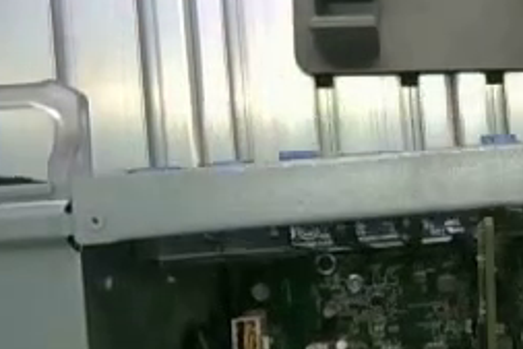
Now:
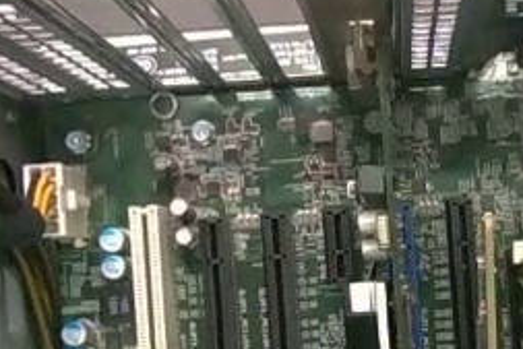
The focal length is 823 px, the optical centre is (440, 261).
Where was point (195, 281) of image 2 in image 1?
out of view
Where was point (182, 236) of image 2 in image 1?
out of view
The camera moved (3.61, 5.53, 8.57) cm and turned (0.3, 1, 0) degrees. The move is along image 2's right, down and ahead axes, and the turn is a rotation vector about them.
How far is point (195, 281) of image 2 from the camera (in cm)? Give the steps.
Match in image 1: out of view, so can't triangulate
Depth: about 27.5 cm
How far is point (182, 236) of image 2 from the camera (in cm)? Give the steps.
Match in image 1: out of view, so can't triangulate
Depth: about 26.5 cm
